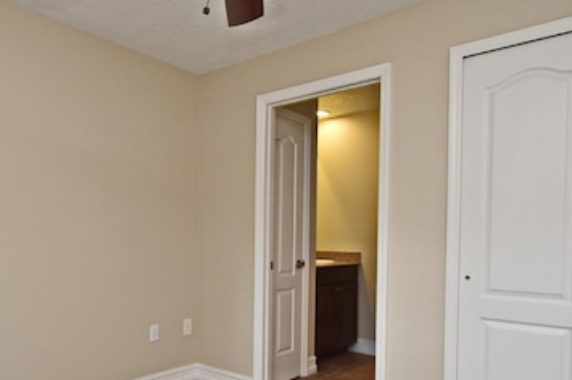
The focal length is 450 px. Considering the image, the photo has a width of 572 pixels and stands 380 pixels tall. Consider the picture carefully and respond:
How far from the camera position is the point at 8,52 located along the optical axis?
260 centimetres

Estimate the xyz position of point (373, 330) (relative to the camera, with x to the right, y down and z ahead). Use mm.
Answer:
(915, 1534, 4878)

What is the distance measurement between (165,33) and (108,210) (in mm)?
1251

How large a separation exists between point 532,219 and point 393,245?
2.32ft

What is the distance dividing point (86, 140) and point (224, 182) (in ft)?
3.67

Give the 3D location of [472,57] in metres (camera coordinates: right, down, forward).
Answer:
(0.97, -0.69, 2.69)

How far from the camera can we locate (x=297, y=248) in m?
3.87

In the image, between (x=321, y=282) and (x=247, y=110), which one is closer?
(x=247, y=110)

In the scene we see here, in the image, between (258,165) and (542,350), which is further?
(258,165)

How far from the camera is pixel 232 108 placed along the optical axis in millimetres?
3670

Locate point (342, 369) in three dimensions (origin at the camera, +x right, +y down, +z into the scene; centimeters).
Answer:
(51, 168, 413)

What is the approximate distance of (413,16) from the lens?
2898 mm

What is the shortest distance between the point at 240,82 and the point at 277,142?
54 centimetres

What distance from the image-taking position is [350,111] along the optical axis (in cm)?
539

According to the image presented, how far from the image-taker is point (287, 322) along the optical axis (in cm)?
370

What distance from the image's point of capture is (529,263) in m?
2.43

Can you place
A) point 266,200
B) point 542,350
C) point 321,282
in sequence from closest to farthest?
point 542,350
point 266,200
point 321,282

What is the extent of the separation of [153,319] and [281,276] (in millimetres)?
1069

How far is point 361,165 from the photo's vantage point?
17.3ft

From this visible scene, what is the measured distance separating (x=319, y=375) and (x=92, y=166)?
8.49ft

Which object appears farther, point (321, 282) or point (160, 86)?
point (321, 282)

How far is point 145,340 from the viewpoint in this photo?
3.23m

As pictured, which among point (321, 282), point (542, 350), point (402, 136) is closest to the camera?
point (542, 350)
